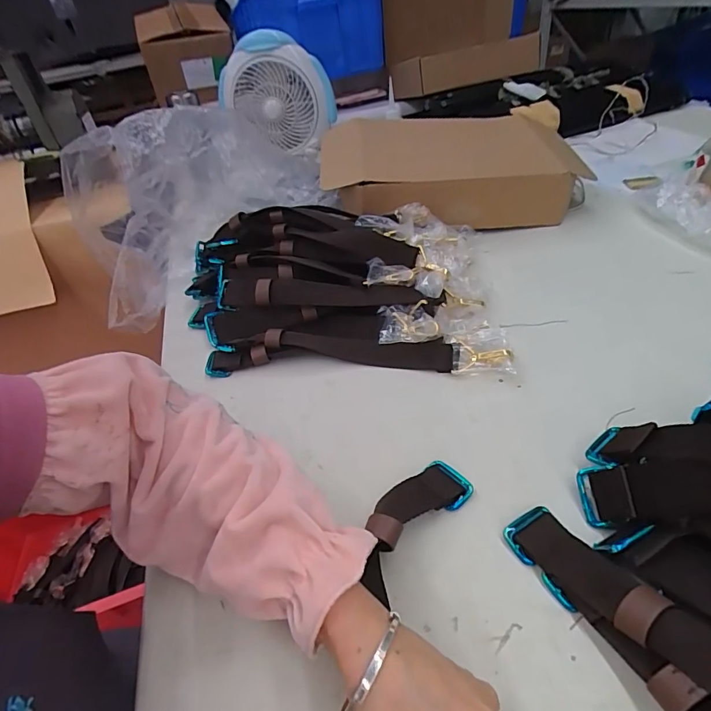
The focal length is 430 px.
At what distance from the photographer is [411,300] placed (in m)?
0.525

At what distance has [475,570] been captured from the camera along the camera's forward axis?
312mm

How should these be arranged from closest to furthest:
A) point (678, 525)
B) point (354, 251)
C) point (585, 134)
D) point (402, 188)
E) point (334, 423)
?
point (678, 525), point (334, 423), point (354, 251), point (402, 188), point (585, 134)

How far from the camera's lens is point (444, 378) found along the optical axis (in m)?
0.467

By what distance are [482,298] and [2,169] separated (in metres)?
0.970

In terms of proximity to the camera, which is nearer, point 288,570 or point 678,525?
point 288,570

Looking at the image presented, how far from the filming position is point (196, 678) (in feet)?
0.902

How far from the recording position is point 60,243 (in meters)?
0.807

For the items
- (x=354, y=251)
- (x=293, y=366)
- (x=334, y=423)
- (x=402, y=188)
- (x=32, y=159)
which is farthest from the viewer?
(x=32, y=159)

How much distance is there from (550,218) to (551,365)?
34.3 cm

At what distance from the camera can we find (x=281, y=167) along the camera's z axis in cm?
80.4

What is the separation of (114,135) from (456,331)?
1.420ft

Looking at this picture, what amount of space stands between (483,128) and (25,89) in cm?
87.8

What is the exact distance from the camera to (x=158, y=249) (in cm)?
69.6

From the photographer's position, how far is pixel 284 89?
914 millimetres

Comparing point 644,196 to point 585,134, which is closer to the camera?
point 644,196

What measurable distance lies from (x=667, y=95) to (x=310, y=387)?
45.55 inches

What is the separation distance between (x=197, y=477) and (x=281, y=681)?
13.8 centimetres

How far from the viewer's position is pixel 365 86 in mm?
1215

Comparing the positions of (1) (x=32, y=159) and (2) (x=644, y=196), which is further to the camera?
(1) (x=32, y=159)

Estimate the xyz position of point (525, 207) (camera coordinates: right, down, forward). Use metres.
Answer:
(0.273, -0.237, 0.691)

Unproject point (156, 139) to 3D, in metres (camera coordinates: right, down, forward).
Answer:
(-0.235, -0.256, 0.510)

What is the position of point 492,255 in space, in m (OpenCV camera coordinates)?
(0.210, -0.154, 0.663)
